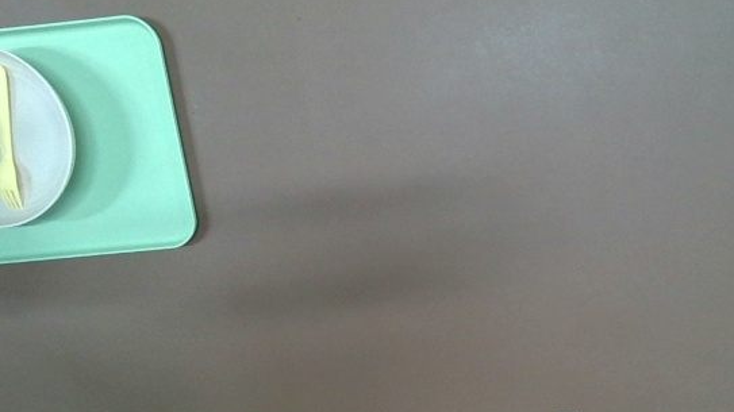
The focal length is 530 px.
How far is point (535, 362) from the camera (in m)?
0.659
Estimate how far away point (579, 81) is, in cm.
57.5
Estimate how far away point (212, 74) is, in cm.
58.9
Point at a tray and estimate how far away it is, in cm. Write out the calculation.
Position in the image: (125, 203)
Endpoints: (78, 22), (99, 253)
Span in the image = sqrt((99 - 78)^2 + (253 - 22)^2) = 232 px
Actual span: about 27.0 cm
Distance = focal length * actual span / span in the image = 530 * 27.0 / 232 = 61.7 cm
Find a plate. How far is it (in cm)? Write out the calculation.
Position in the image: (43, 139)
Endpoints: (37, 72), (37, 216)
Span in the image = 216 - 72 = 144 px
Actual span: about 16.9 cm
Distance = focal length * actual span / span in the image = 530 * 16.9 / 144 = 62.2 cm
